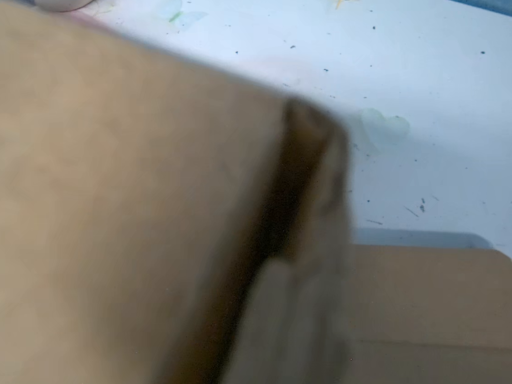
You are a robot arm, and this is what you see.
1. If I wanted my jaws lined up with the box @ x=460, y=381, how far would I slide sideways? Roughly is fine. Reply in plain English.
The lateral move that lines the hand up with the box @ x=460, y=381 is 13 centimeters to the right.
2. The box @ x=460, y=381: how far in front of the fingers, along the direction the hand points? Roughly is fine. Reply in plain English.
The forward offset of the box @ x=460, y=381 from the gripper's fingertips along the tool axis is 4 centimeters.
